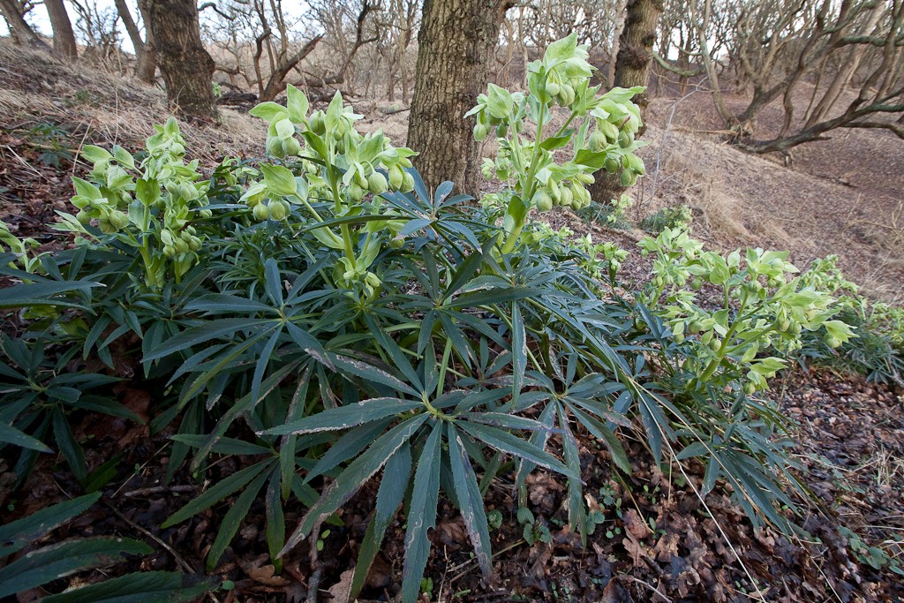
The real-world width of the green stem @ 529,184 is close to 1cm.
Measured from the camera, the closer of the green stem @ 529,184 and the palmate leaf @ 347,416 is the palmate leaf.
